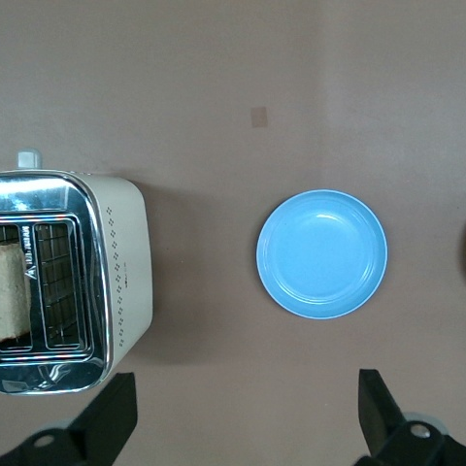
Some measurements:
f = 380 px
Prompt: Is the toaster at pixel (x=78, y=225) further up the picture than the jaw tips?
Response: yes

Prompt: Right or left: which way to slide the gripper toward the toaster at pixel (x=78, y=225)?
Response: left

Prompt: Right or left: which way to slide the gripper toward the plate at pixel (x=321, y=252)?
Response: right

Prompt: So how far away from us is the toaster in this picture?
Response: 39.6 cm

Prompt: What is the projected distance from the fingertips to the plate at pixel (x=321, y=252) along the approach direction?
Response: 42.1 cm

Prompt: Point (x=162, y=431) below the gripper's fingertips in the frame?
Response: yes

